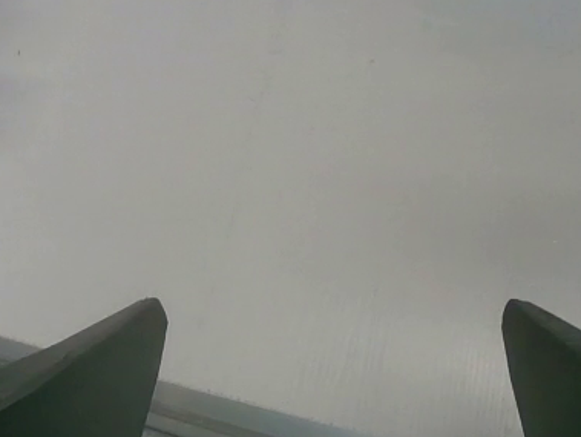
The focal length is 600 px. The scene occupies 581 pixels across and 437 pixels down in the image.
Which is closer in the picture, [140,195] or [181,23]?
[140,195]

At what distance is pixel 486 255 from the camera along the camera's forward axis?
0.374 m

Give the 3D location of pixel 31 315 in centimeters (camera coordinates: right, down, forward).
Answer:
(-21.7, 8.1, 51.8)

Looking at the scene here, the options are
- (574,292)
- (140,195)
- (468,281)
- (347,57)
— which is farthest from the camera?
(140,195)

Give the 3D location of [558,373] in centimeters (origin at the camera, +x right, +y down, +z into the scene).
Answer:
(5.1, 2.9, 10.8)

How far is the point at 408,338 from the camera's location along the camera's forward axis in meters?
0.378

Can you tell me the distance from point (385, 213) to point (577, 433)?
1.039ft

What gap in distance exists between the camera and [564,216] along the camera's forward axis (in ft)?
1.186

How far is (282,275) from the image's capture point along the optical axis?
1.413 ft

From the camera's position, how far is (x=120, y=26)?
58.8cm

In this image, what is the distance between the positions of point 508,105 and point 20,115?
0.458 metres

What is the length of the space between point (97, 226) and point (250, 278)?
15.9cm

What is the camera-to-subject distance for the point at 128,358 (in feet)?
0.417

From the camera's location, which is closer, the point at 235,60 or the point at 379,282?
the point at 379,282

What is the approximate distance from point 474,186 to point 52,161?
38.2 cm

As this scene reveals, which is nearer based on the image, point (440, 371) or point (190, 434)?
point (440, 371)

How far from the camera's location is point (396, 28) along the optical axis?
459 mm

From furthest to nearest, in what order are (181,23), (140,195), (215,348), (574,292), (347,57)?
(181,23) > (140,195) > (347,57) > (215,348) > (574,292)

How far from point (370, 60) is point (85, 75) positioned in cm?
28.5

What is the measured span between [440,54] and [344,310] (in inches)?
7.85

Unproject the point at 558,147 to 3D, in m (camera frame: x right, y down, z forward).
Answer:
(0.174, -0.046, 0.377)

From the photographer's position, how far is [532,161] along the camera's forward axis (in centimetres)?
38.1

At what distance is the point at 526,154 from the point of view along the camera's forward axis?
1.261 feet
